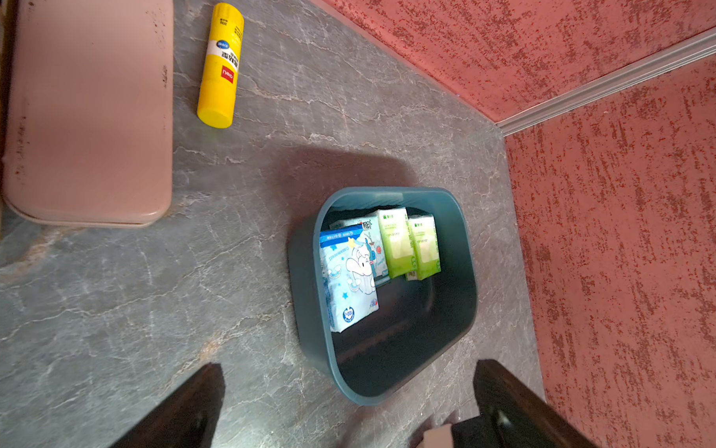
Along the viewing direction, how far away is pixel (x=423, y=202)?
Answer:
Roughly 337 mm.
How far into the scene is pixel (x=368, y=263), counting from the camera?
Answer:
Approximately 236 mm.
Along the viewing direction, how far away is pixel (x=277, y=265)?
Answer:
239 mm or so.
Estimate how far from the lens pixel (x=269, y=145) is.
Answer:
Around 251 mm.
